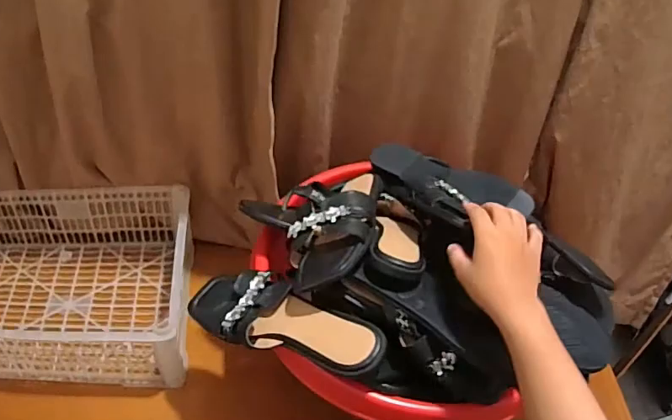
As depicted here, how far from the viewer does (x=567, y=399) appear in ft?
1.29

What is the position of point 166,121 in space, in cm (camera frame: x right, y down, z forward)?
(-25.4, -13.6, 74.8)

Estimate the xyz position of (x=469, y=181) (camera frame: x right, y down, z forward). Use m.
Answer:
(0.210, -0.046, 0.798)

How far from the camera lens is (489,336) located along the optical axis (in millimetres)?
524

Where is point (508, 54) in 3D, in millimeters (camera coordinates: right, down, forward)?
(271, -244, 755)

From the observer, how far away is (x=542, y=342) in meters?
0.42

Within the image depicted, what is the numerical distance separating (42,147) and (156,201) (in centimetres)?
22.4

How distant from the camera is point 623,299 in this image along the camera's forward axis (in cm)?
99.6

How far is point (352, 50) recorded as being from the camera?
76.5 cm

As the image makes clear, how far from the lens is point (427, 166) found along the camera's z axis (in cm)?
76.4

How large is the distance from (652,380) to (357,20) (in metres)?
1.72

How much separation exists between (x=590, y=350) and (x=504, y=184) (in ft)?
1.22

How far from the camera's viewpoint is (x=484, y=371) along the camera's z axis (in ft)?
1.66

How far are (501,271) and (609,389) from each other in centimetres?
51.6

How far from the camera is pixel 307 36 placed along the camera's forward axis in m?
0.69

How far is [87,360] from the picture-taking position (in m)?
0.68
